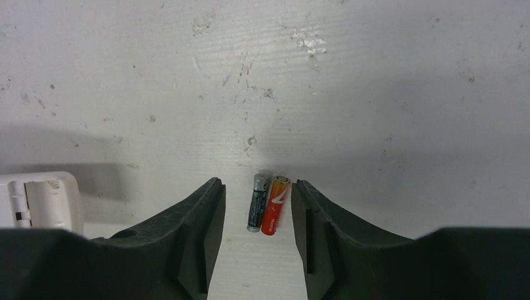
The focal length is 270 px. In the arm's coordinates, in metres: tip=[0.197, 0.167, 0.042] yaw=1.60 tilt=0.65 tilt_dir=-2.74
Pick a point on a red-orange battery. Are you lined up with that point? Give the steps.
Red-orange battery: pixel (280, 182)
Going straight down, the gripper lands at: (273, 161)
Gap right in the picture ≈ 0.007 m
Gap up in the picture ≈ -0.011 m
Picture right, in the arm's axes = (cos(yaw), sin(yaw)) = (cos(1.60), sin(1.60)) = (-0.029, 1.000)
Picture up, in the arm's axes = (-sin(yaw), cos(yaw)) = (-1.000, -0.029)
Move = gap right * picture right + gap up * picture up = 0.007 * (-0.029, 1.000) + (-0.011) * (-1.000, -0.029) = (0.011, 0.007) m
Goal = tip + move = (0.197, 0.167) + (0.011, 0.007) = (0.208, 0.174) m
Distance to move = sqrt(0.011^2 + 0.007^2) = 0.013 m
Lined up (within 0.02 m)? 0.013 < 0.02, so yes
